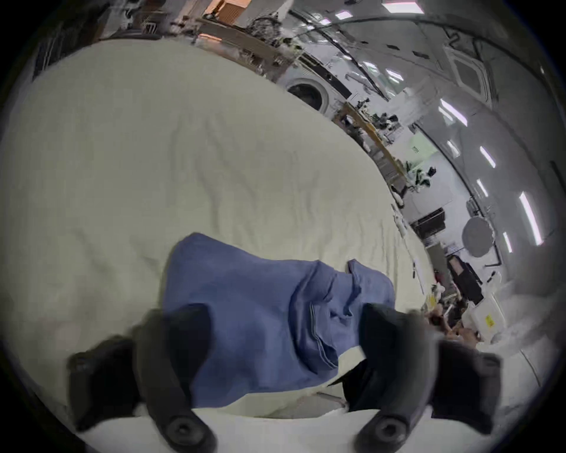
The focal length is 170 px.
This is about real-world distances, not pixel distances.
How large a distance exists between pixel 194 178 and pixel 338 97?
5.136ft

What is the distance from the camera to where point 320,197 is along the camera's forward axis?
12.92 inches

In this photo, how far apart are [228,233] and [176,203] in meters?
0.062

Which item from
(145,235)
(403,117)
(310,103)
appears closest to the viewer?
(145,235)

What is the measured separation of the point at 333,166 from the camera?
471 mm

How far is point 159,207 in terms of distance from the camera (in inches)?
5.17

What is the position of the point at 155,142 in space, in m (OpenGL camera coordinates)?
(-0.155, 0.103, -0.149)

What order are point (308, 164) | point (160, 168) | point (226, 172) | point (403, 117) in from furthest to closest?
point (403, 117)
point (308, 164)
point (226, 172)
point (160, 168)

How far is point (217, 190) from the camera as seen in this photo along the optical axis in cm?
18.2

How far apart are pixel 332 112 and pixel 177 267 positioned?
66.53 inches

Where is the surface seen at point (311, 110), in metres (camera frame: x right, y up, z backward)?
(0.145, 0.604, -0.729)

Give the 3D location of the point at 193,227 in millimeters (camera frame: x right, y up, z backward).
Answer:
(-87, 0, -148)

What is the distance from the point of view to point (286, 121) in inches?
16.21

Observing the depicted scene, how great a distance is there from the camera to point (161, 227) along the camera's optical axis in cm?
12.7

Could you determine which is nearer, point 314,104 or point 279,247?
point 279,247

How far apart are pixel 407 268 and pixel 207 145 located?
0.808 m

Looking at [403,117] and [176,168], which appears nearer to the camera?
[176,168]

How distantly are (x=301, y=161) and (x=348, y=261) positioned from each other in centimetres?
22.8

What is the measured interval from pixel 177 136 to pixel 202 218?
0.412 feet

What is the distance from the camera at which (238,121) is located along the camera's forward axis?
0.879ft

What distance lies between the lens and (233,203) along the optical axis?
0.190 metres

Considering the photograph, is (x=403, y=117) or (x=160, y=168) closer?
(x=160, y=168)

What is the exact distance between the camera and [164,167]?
148mm
